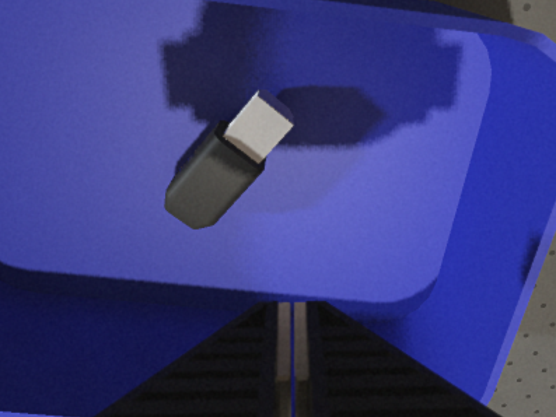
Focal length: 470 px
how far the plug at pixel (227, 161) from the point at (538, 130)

3.4 inches

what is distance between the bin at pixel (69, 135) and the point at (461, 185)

5.3 inches

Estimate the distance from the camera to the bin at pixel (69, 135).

6.3 inches

